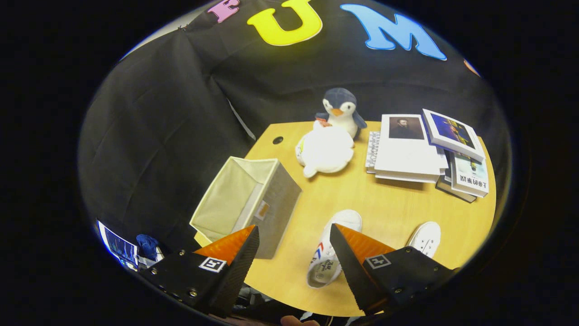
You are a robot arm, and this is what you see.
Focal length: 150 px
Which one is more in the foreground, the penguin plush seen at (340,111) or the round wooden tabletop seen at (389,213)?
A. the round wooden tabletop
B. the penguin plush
A.
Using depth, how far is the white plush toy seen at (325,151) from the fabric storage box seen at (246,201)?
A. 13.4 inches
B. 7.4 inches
A.
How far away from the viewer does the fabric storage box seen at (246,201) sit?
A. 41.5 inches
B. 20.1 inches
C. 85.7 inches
B.
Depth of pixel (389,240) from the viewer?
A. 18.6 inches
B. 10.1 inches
B.
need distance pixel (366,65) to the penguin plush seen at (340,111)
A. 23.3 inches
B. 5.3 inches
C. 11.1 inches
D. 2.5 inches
C.
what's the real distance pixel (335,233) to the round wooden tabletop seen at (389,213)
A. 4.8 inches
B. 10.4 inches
B.
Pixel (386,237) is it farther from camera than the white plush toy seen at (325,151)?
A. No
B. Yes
A.
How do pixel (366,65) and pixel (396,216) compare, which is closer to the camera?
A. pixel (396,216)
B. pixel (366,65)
A.
